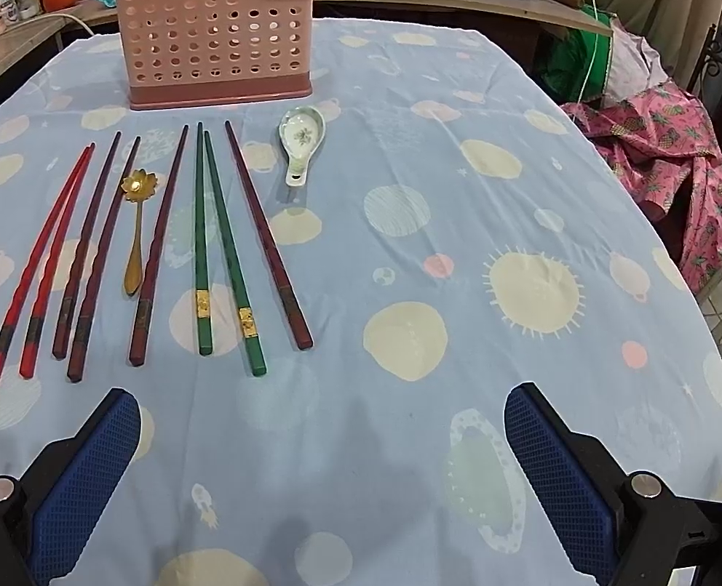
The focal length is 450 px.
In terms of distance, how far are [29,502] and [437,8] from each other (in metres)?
0.908

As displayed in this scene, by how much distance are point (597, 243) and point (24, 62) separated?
78.7 centimetres

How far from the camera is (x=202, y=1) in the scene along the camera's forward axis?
314mm

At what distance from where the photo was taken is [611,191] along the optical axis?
352 millimetres

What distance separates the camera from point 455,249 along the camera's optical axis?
28.5 cm

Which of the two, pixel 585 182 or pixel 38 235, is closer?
pixel 38 235

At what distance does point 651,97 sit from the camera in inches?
31.88

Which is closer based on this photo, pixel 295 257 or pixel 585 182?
pixel 295 257

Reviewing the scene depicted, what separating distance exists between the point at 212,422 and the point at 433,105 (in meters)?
0.351

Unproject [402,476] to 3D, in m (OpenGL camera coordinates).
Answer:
(0.019, -0.083, -0.192)

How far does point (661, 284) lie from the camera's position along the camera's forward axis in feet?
0.925

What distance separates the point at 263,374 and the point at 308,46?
0.320 meters

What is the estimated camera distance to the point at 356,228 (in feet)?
0.954

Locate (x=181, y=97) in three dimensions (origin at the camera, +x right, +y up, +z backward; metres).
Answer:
(-0.171, 0.188, -0.382)

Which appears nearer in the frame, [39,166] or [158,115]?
[39,166]

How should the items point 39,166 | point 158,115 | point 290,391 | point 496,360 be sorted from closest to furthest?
point 290,391, point 496,360, point 39,166, point 158,115

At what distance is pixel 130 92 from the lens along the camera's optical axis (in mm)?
374

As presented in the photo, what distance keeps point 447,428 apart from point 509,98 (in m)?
0.385

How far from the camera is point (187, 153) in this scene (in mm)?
336

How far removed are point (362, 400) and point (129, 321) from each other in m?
0.136

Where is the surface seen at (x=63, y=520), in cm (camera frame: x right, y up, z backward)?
(-5.7, -4.6, -6.6)

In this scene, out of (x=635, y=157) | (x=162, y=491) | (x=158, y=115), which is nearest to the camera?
(x=162, y=491)

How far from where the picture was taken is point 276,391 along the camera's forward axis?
214mm
